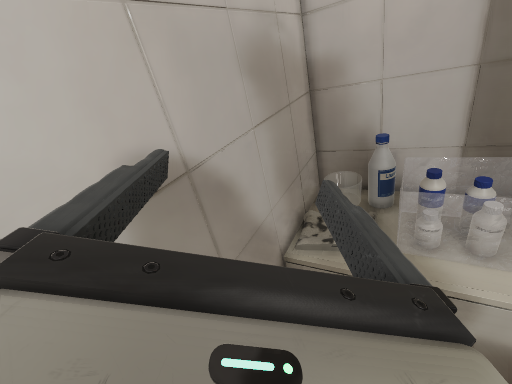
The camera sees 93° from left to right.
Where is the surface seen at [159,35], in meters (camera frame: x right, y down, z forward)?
(-0.120, -0.194, 0.304)

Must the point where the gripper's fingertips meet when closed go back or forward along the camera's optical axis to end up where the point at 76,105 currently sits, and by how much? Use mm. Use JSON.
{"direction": "forward", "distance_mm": 24}

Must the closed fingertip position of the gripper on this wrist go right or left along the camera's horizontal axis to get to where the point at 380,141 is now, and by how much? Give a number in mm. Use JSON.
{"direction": "right", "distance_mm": 348}

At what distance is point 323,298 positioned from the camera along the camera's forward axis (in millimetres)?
71

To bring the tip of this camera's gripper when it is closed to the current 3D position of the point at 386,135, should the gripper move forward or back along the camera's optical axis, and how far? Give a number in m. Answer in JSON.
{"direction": "forward", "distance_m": 0.458}

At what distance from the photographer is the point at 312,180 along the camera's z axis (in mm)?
865

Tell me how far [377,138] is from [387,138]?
0.96 inches

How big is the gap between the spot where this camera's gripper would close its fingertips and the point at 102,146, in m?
0.161

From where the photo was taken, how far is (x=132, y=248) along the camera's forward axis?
0.074 m

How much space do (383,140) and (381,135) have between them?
0.018 metres

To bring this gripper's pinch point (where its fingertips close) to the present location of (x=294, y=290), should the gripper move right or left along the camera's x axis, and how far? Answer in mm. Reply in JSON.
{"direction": "right", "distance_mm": 20}

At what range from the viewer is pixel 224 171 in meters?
0.431

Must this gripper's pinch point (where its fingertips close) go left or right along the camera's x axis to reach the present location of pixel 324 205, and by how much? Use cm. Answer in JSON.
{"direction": "right", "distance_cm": 6.3}

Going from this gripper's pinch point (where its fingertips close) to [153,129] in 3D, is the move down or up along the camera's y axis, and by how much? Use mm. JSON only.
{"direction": "up", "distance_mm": 66}

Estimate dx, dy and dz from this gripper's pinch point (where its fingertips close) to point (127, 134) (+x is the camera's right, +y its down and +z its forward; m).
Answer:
(-0.136, -0.053, 0.068)

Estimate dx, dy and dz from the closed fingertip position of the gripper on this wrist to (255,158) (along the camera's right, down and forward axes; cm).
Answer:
(0.7, -6.0, 31.2)

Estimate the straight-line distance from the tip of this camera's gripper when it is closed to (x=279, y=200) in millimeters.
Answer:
437

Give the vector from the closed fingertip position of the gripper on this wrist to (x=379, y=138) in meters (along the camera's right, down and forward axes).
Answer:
(0.345, -0.134, 0.459)

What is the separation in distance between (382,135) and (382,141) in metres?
0.019

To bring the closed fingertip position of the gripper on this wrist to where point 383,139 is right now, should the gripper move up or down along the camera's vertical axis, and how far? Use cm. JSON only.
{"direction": "up", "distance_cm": 13.1}
